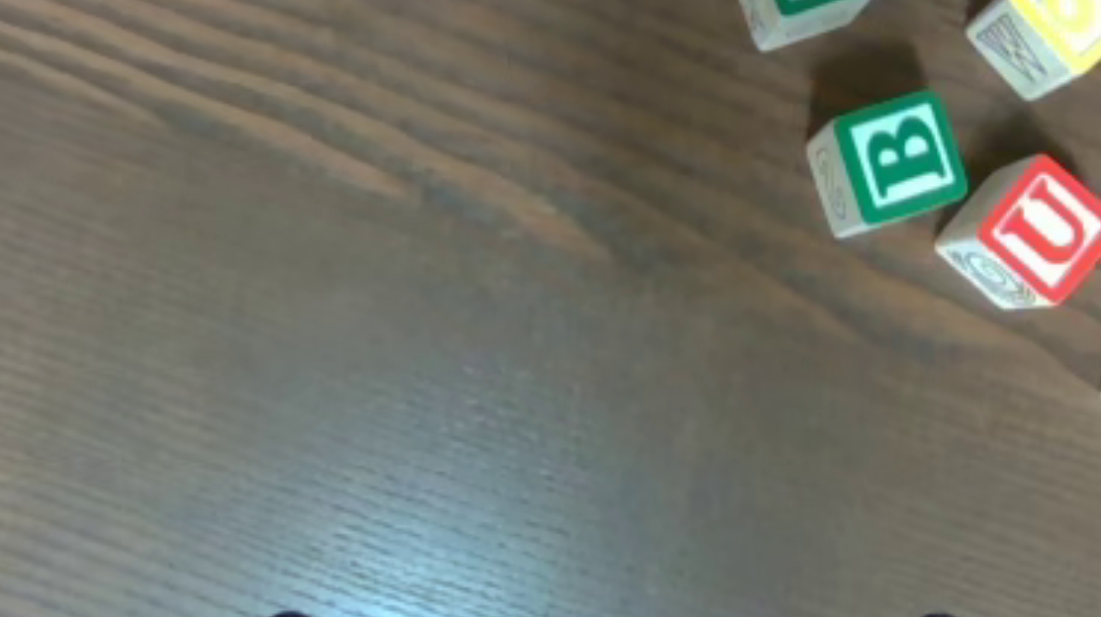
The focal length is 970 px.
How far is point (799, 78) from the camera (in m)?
0.283
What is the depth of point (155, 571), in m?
0.275
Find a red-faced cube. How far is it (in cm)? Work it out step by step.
Location: (1028, 238)
Opposite edges: (982, 292), (1076, 182)
Size in the image = sqrt((1076 - 982)^2 + (292 - 182)^2) = 145 px
Real size ≈ 3.9 cm
Depth = focal length * real size / size in the image = 970 * 3.9 / 145 = 26.1 cm
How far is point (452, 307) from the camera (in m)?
0.279
